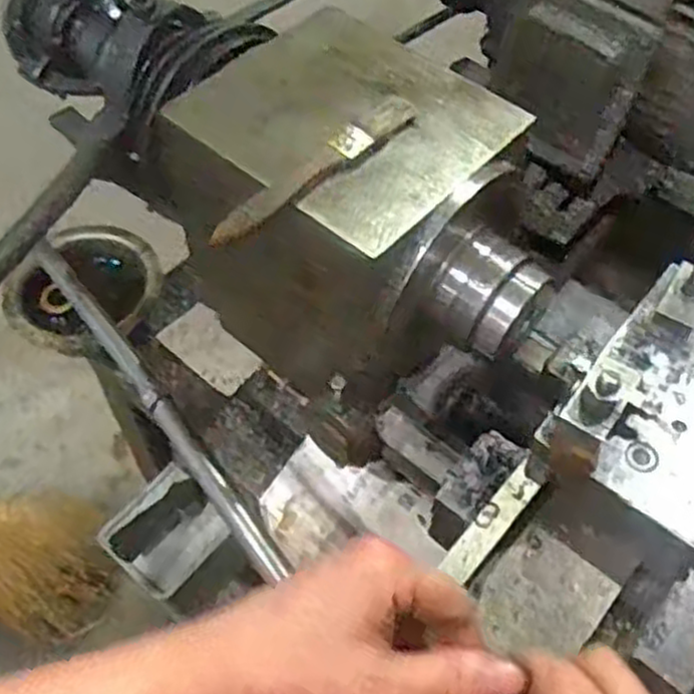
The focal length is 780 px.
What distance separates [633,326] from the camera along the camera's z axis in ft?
1.661

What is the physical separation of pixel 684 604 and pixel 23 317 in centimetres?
56.6

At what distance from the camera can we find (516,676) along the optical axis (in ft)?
0.951

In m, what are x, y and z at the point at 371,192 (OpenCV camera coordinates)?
(0.014, -0.087, 0.434)

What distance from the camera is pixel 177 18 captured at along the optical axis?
57.4 centimetres

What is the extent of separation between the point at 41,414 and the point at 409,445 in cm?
117.5

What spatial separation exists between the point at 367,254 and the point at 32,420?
1.290 m

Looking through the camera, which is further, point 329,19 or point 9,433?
point 9,433

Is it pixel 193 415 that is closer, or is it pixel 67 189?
pixel 67 189

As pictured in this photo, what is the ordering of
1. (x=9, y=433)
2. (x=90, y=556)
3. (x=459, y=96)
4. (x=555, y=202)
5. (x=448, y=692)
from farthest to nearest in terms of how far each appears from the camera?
(x=9, y=433) > (x=90, y=556) > (x=555, y=202) > (x=459, y=96) > (x=448, y=692)

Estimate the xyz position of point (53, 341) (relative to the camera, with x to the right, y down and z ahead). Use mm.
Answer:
(-249, -5, 672)

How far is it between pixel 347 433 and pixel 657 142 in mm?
370

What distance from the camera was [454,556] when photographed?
44.4 cm

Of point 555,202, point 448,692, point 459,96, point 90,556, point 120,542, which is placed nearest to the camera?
point 448,692

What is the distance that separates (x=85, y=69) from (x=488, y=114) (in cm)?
34.2

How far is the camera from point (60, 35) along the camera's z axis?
0.604 meters

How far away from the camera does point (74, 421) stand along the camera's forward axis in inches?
60.72

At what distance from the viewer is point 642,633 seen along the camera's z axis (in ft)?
1.476

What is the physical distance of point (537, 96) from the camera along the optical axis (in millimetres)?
640

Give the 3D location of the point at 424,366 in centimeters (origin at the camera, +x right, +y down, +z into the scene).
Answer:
(5.9, 1.5, 59.0)

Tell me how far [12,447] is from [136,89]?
3.677 ft

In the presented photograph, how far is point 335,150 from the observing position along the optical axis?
44.0 centimetres

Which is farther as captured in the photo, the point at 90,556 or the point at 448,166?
the point at 90,556
